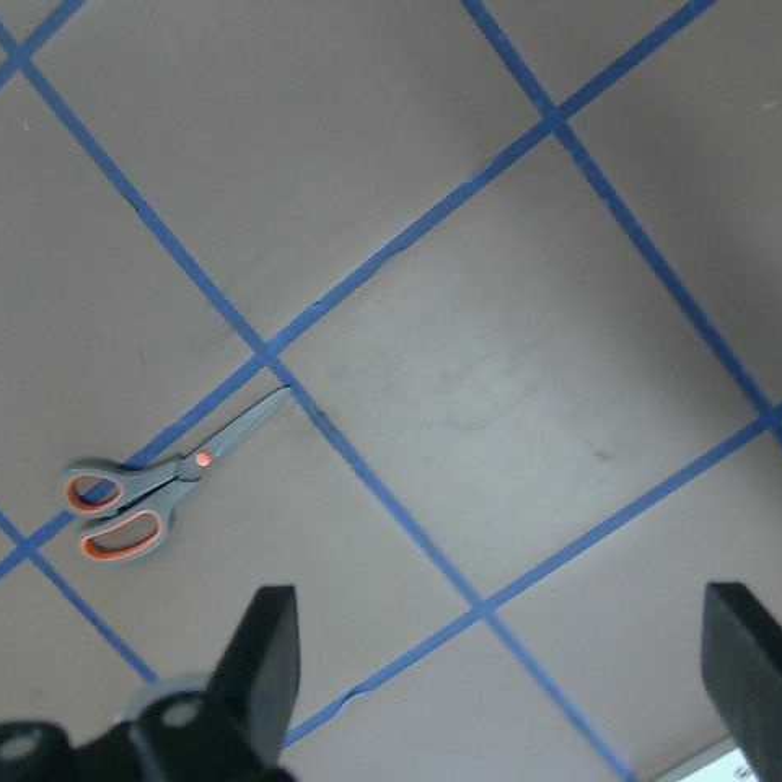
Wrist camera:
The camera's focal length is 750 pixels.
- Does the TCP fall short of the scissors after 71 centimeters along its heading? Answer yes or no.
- no
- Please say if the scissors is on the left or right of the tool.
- left
